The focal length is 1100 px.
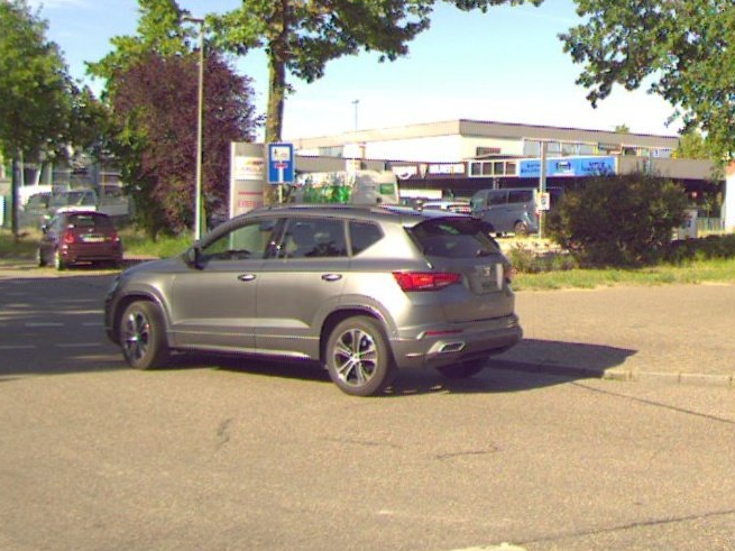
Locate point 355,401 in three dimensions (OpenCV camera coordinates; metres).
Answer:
(-0.08, 0.96, 8.97)

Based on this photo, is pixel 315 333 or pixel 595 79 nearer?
pixel 315 333

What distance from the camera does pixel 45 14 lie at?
135 feet

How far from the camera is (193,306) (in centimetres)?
1044

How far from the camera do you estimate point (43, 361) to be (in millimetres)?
11154

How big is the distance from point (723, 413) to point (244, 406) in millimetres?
3702

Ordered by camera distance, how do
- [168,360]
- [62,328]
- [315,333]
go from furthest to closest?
[62,328] → [168,360] → [315,333]

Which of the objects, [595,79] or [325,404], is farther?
[595,79]

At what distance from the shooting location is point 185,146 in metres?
33.3

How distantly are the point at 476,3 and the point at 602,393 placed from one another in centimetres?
1151

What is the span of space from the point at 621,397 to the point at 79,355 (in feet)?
18.7

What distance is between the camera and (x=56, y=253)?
2950 cm

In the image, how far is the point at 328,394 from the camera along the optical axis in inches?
363

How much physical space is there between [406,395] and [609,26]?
18.4m

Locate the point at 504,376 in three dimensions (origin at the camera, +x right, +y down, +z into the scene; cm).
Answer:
(130, 91, 1032)

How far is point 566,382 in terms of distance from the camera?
10124 millimetres

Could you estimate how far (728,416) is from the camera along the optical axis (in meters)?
8.19

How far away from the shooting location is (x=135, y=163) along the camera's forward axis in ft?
128

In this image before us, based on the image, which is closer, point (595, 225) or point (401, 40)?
point (401, 40)

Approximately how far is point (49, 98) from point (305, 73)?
20.1m

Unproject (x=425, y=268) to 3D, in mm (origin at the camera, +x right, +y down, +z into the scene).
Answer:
(495, -52, 9082)

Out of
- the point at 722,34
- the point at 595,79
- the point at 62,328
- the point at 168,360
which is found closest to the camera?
the point at 168,360

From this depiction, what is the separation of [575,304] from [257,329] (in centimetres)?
748
